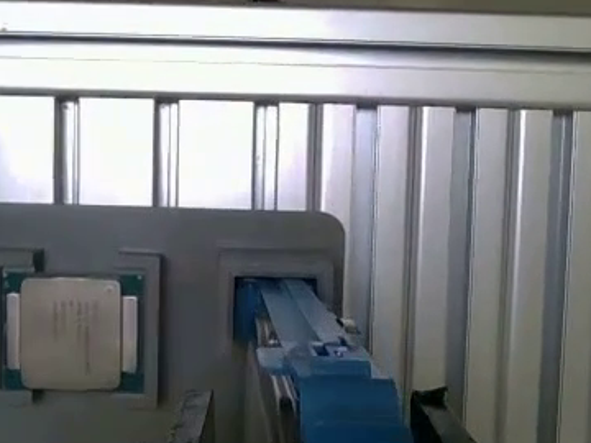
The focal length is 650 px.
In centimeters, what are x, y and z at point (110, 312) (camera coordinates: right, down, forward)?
(-6.8, 3.4, 23.6)

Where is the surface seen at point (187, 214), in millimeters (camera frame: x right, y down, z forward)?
(-41, -3, 248)

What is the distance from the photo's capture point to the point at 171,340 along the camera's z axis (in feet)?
0.81

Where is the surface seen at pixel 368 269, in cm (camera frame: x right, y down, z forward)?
(2.9, 1.9, 26.5)

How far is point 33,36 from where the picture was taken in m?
0.25

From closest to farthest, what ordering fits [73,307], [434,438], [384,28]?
[434,438] → [73,307] → [384,28]

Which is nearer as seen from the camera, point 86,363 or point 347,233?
point 86,363

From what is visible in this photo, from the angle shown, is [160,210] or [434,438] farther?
[160,210]

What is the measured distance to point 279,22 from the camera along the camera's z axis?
0.838ft

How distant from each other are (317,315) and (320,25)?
0.410 feet

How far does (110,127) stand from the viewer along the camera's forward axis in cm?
25.3

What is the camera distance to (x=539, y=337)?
0.27m

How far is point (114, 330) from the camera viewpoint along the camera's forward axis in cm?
23.7

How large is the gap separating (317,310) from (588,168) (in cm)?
14.5

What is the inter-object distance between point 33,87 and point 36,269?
71 millimetres

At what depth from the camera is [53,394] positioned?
0.25 meters

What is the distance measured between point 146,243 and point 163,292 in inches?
0.78

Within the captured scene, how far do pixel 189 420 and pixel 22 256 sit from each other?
0.443 feet

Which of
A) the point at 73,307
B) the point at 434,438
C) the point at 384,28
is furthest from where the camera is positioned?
the point at 384,28

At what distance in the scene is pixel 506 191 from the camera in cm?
26.9

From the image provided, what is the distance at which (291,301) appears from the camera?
21.1cm

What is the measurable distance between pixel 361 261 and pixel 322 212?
27 mm
